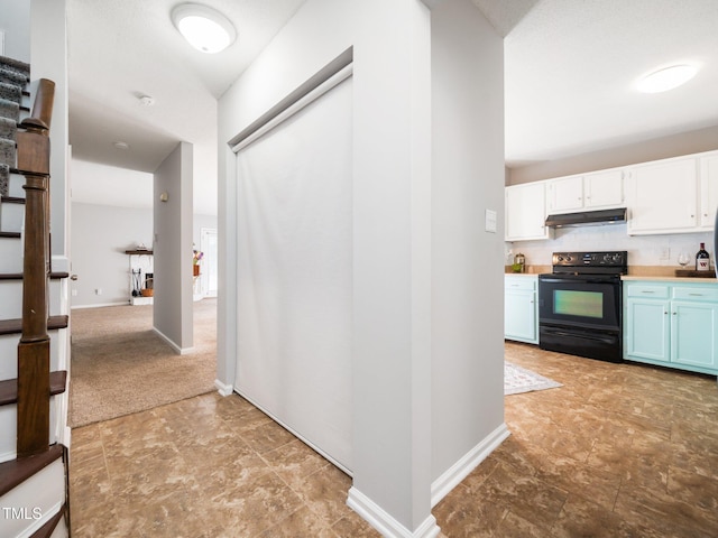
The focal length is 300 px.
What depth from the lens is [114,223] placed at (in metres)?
7.82

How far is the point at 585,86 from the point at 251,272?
3.18 m

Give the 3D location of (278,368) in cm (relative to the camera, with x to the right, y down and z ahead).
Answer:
(-54, 67, 206)

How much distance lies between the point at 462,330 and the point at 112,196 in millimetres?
8081

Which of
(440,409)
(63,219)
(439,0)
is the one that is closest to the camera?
(439,0)

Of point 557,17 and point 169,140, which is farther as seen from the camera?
point 169,140

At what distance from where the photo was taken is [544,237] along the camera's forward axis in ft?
13.5

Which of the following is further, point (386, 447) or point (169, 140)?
point (169, 140)

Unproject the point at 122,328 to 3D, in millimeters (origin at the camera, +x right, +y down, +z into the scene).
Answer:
(-3883, 987, 5012)

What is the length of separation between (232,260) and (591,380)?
3.39 metres

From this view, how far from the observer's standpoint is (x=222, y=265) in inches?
101

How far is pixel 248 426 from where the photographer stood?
2025mm

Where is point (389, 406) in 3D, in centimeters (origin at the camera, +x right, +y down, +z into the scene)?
(12, 54, 120)

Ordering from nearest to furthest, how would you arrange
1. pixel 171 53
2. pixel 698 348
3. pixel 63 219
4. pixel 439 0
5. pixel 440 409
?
pixel 439 0, pixel 440 409, pixel 63 219, pixel 171 53, pixel 698 348

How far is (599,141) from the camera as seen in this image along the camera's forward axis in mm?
3695

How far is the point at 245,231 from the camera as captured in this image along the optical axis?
242 centimetres

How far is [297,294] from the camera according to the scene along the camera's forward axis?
1.88m

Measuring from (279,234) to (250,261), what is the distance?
49 centimetres

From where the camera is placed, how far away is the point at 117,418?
2115 millimetres

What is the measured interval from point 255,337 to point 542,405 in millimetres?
2221

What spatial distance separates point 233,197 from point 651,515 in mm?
3065

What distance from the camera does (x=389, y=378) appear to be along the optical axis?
1.20 metres

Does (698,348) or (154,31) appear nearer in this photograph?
(154,31)
